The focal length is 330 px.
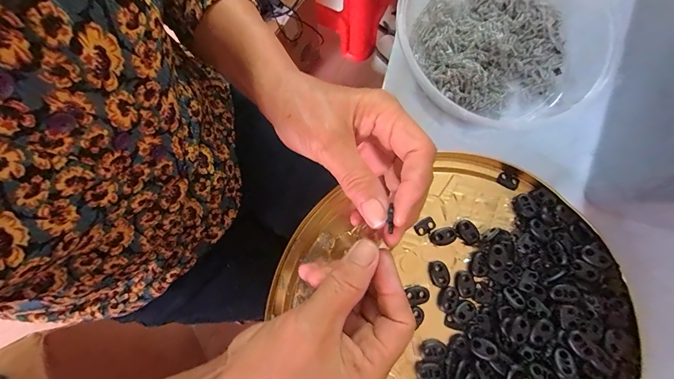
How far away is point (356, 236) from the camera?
292mm

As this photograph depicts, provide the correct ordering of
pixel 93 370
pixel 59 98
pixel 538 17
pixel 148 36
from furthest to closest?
pixel 93 370 > pixel 538 17 > pixel 148 36 > pixel 59 98

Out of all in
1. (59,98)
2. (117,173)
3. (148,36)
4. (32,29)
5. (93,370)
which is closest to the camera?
(32,29)

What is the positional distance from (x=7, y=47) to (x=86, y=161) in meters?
0.070

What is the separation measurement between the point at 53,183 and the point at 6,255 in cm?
4.4

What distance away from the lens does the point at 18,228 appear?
17.8 centimetres

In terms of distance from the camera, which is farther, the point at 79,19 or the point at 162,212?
the point at 162,212

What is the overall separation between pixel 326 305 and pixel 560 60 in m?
0.323

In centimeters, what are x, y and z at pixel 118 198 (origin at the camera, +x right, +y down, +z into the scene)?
(-16.0, 0.7, 24.0)

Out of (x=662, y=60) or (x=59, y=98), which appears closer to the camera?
(x=59, y=98)

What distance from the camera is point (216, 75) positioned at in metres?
0.416

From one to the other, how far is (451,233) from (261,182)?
31.0 cm

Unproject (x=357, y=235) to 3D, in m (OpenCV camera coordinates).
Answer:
(0.018, 0.041, 0.292)

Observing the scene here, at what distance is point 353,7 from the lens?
36.43 inches

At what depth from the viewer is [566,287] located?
10.25 inches

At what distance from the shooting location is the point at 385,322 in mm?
198

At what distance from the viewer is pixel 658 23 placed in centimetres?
27.3

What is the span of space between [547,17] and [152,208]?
402 mm

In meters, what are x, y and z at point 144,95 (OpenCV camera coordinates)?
(-0.131, -0.064, 0.223)

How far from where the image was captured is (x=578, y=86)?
0.300m

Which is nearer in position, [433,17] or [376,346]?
[376,346]

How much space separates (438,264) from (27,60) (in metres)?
0.300

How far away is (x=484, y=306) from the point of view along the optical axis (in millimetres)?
276
